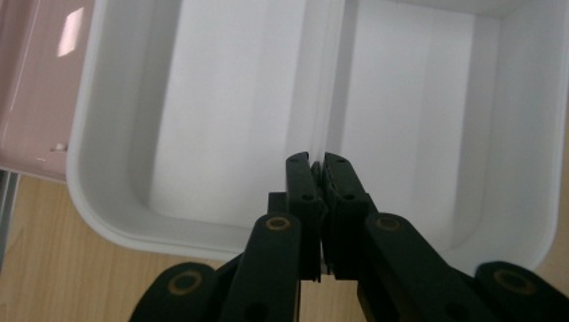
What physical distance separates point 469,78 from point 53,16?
0.36m

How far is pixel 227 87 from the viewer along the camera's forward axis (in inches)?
7.35

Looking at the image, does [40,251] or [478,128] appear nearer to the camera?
[478,128]

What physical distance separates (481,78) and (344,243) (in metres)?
0.18

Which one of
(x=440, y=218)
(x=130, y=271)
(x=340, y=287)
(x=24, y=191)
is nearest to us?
(x=440, y=218)

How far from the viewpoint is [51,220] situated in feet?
1.09

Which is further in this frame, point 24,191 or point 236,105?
point 24,191

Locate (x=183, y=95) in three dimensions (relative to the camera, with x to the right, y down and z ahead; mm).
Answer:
(-65, -42, 186)

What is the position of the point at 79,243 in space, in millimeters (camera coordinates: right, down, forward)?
(-231, 93, 325)

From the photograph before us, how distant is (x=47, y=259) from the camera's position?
32.8cm

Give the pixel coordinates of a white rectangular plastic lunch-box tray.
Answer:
[101,201]

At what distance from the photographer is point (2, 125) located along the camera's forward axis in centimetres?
26.6

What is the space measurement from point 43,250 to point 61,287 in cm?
4.8

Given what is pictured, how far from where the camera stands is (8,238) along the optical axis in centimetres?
33.6

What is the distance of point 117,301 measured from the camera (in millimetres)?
315

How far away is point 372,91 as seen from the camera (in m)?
0.19

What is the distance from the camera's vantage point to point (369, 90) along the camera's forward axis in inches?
7.57

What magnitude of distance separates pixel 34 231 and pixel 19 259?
0.117 feet
